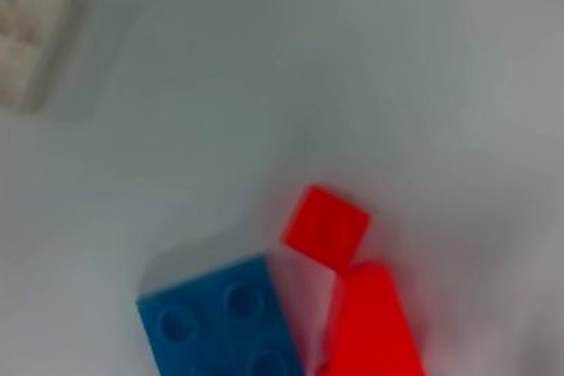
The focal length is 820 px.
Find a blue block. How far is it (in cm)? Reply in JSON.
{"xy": [223, 341], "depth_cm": 18.5}
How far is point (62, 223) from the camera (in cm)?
19.6
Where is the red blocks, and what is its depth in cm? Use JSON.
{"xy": [368, 346], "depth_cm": 18.2}
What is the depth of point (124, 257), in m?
0.196
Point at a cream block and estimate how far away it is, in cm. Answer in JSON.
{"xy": [21, 41], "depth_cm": 19.2}
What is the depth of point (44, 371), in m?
0.193
